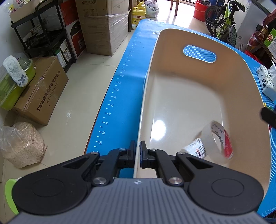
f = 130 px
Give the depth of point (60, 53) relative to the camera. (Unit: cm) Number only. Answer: 72.0
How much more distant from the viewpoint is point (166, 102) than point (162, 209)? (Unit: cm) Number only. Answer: 22.5
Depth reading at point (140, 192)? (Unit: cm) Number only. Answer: 4.9
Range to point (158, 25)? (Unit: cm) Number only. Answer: 41.3
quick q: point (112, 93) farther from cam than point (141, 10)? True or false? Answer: false
